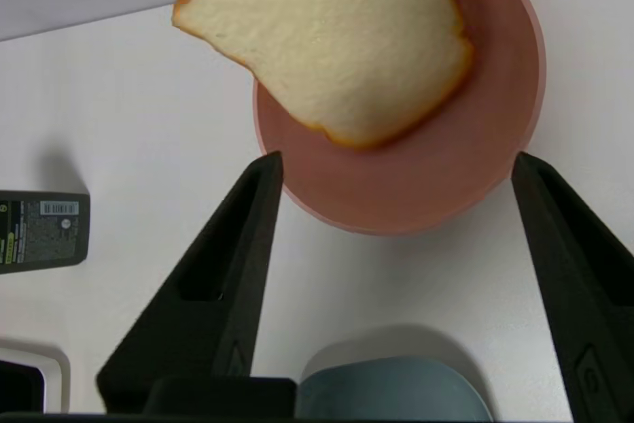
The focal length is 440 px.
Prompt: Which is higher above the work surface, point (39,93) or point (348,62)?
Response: point (348,62)

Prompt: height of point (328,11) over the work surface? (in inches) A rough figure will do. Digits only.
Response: 4

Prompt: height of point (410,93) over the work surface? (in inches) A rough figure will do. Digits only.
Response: 2

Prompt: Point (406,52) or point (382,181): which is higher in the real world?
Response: point (406,52)

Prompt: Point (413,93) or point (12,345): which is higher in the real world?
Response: point (413,93)

